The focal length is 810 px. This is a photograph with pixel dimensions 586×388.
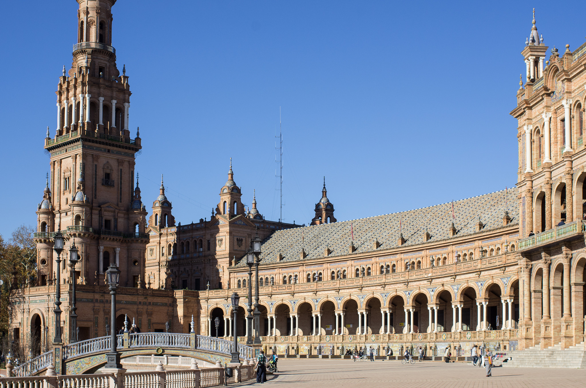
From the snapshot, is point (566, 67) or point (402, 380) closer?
point (402, 380)

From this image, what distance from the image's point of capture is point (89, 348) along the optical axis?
178 ft

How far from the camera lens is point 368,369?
168ft

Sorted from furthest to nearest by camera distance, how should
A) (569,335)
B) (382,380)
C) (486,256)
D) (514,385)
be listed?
(486,256), (569,335), (382,380), (514,385)

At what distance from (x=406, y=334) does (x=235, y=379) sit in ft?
127

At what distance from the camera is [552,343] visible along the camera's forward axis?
4997cm

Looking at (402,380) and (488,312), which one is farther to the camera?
(488,312)

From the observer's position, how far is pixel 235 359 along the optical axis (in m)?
44.8

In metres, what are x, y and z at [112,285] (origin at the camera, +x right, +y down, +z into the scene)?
(-8.31, 4.18, 37.00)

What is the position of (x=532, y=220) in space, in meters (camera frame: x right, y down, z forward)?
(16.36, 1.82, 54.97)

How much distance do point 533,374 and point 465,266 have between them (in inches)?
1271

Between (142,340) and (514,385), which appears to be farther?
(142,340)

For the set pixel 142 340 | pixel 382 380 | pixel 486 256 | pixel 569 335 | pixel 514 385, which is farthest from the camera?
pixel 486 256

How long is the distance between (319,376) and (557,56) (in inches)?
1012

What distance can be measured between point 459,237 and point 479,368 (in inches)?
1197

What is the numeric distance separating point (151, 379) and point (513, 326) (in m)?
41.6

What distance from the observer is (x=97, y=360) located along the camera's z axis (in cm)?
5378

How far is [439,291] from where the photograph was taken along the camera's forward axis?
76312 millimetres

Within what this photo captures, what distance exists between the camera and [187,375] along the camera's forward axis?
119 feet

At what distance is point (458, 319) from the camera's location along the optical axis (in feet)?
242

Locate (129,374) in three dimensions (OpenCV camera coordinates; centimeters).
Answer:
(-676, 744, 3328)

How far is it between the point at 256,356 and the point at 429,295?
113 ft

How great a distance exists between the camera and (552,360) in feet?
155
